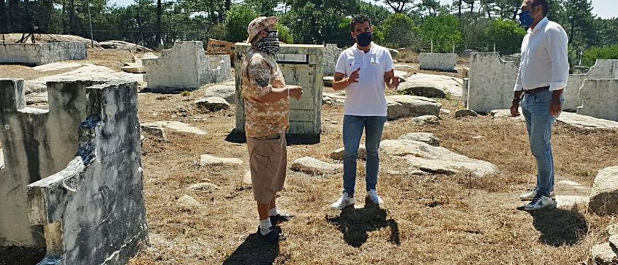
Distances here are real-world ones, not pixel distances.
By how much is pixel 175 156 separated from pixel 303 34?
35940 millimetres

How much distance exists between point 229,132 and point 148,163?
2.35m

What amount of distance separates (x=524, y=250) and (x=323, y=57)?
5634mm

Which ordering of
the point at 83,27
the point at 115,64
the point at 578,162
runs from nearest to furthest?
1. the point at 578,162
2. the point at 115,64
3. the point at 83,27

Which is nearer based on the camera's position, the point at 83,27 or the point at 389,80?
the point at 389,80

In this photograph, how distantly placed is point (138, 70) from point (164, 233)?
16.1 meters

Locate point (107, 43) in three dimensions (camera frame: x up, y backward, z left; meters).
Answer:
(5.52, -33.06, 12.58)

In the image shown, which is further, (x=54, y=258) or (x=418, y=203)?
(x=418, y=203)

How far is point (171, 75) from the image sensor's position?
14889 millimetres

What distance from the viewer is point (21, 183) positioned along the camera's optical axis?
430 centimetres

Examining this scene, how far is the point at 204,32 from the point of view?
135 feet

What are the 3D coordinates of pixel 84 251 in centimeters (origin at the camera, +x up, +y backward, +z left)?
(-73, -326, 138)

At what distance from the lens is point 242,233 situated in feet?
14.4

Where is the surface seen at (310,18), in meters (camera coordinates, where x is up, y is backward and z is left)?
(9.17, -43.07, -0.10)

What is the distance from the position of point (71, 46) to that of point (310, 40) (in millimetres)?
21873

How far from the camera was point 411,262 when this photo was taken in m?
3.77

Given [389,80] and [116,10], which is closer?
[389,80]

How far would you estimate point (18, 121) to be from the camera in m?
4.13

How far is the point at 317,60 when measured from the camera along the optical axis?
8674mm

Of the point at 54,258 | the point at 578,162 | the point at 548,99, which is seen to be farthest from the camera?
the point at 578,162

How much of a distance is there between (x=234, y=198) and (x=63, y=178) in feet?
8.06

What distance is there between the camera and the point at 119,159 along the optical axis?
3.66 metres

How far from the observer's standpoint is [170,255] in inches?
156
